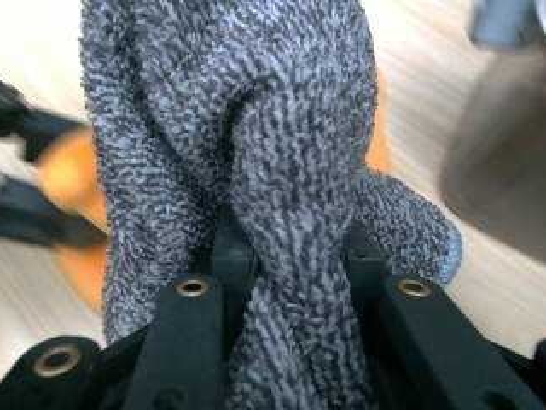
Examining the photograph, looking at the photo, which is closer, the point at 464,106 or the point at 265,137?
the point at 265,137

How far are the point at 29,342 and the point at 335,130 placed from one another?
0.200 m

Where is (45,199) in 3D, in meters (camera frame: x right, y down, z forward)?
(-0.074, -0.002, 0.115)

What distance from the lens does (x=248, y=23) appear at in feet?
0.232

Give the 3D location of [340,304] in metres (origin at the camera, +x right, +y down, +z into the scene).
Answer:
(0.013, 0.019, 0.073)

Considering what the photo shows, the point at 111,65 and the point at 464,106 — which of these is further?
the point at 464,106

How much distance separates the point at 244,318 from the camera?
0.075m

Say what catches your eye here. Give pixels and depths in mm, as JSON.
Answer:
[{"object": "grey cloth", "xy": [229, 111], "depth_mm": 74}]

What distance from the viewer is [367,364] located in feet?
0.244

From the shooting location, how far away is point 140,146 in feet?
0.259

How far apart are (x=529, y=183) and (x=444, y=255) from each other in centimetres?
9.9

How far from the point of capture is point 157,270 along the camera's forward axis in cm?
8.7

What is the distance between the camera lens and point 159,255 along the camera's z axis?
8.6 centimetres

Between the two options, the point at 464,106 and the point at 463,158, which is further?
the point at 464,106

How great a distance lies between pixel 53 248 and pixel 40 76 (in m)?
0.184

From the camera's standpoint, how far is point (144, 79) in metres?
0.077

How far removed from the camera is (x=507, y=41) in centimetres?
14.8
